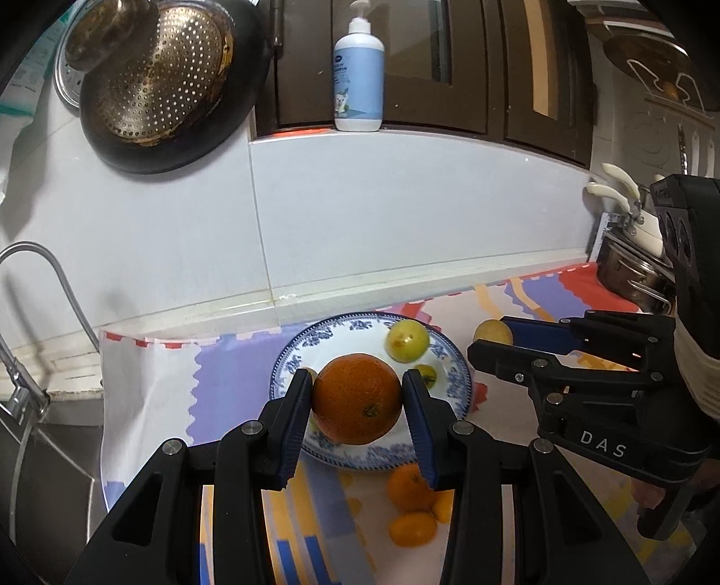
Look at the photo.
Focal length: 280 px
**From the camera, how far is pixel (241, 293)?**
approx. 33.7 cm

**Report the depth value at pixel (188, 160).**
approx. 22.0 cm

**Quick one: the blue-patterned plate at (288, 360) or pixel (479, 254), which is farther out from the camera?**
pixel (479, 254)

**Would you say the tiled wall at (405, 216) lies more than 20 cm from where the camera is? Write 1 for yes and 0 for no.**
1

**Q: distance between the tiled wall at (405, 216) and the blue-patterned plate at (288, 360)?**
approx. 23.2 cm

